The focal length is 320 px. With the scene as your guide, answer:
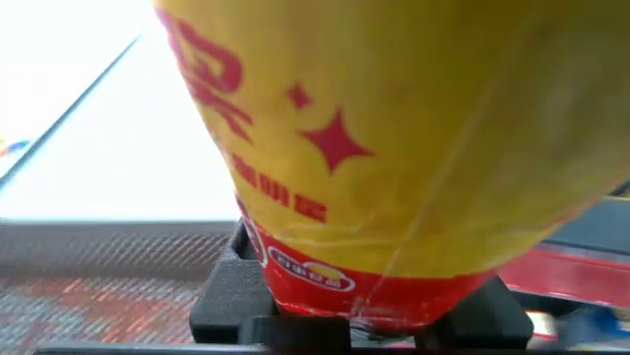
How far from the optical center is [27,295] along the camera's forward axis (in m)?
0.352

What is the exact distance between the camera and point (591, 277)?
23.6 centimetres

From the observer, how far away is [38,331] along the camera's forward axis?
33.2 cm

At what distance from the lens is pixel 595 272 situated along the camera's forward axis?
234 millimetres
